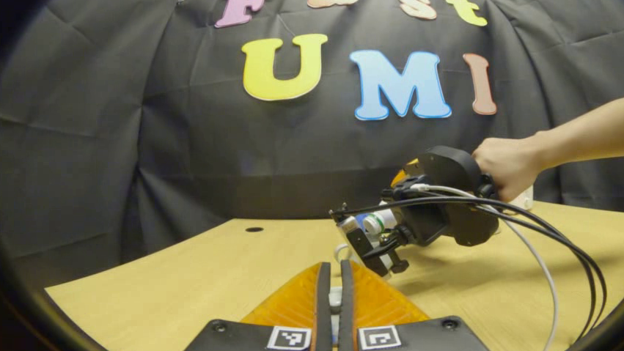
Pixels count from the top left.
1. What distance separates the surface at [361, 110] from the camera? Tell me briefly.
Approximately 807 mm.
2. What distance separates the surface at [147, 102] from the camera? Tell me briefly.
Approximately 821 mm.
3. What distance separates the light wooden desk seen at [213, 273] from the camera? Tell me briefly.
Approximately 409 mm.
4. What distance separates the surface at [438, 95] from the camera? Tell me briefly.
Approximately 775 mm.
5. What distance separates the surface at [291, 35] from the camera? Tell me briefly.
Approximately 828 mm.
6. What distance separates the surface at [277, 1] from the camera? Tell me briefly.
Approximately 838 mm.
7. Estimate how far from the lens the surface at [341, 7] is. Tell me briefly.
Somewhere near 811 mm.
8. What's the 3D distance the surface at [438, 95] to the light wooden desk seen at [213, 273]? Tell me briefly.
Somewhere around 966 mm.
